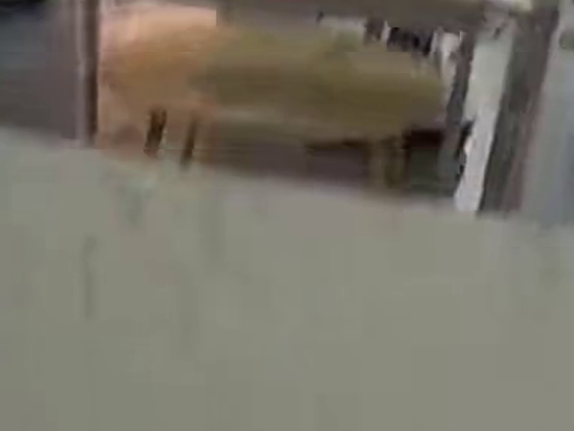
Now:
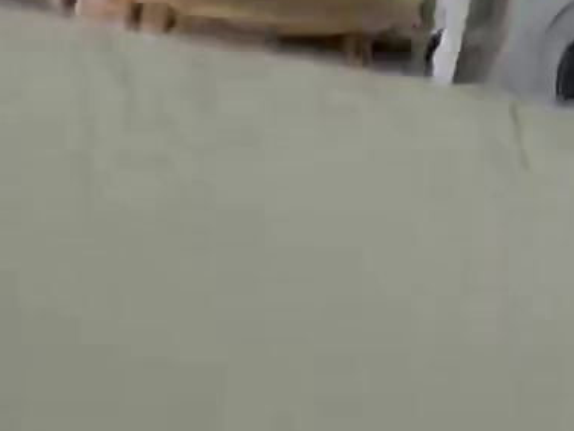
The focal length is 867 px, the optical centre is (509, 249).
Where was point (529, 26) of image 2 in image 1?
[559, 132]
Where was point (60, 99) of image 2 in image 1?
[64, 250]
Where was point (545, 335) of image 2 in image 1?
out of view
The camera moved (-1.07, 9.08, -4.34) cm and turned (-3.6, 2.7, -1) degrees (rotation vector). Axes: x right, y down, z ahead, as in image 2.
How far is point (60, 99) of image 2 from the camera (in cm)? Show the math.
Match in image 1: (64, 250)
Lens distortion: too large to triangulate
Depth by eye: about 74.8 cm
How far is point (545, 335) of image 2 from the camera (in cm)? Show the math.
Match in image 1: out of view, so can't triangulate
Depth by eye: about 62.2 cm
